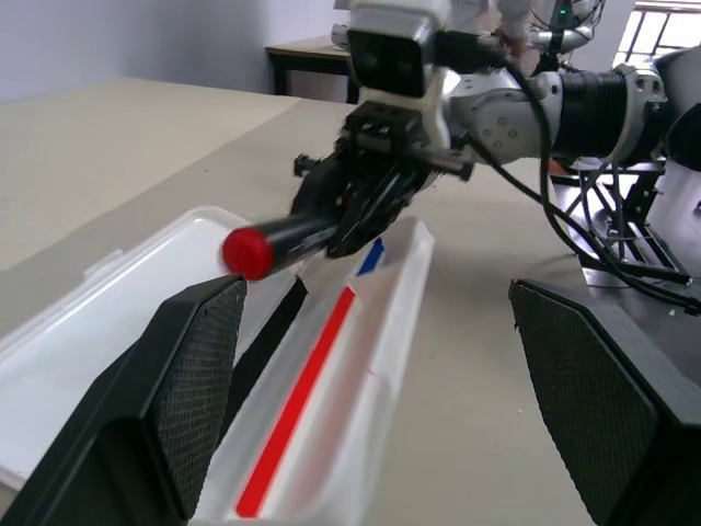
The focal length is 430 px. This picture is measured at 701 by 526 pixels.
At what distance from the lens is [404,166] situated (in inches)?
9.48

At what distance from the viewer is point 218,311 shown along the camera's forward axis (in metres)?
0.083

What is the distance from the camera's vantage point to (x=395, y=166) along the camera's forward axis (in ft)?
0.788

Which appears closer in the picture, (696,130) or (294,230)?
(294,230)

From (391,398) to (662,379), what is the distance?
0.158 metres

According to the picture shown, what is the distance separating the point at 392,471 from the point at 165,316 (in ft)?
0.459

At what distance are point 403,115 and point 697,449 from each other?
0.695 ft

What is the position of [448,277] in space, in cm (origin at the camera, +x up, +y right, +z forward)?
(-0.7, 7.3, 31.3)

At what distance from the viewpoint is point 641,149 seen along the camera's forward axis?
0.297 metres

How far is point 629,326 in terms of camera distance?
72 mm

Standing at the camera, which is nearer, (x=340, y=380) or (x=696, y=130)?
(x=340, y=380)

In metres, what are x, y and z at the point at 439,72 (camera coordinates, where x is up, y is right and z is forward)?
(0.104, 0.049, 0.229)

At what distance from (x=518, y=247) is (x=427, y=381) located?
194 mm

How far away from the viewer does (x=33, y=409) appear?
19.2 centimetres

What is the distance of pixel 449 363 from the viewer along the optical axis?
236 mm

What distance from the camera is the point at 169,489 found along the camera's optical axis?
2.50 inches

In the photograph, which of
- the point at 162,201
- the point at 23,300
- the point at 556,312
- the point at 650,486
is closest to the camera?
the point at 650,486

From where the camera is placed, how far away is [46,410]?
0.192 meters

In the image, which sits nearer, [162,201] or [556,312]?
[556,312]

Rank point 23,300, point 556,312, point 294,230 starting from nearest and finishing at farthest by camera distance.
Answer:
point 556,312
point 294,230
point 23,300

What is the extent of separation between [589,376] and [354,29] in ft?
0.657

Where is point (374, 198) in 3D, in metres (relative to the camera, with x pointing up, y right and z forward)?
(0.036, 0.014, 0.229)

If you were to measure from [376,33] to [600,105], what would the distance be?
0.174 m
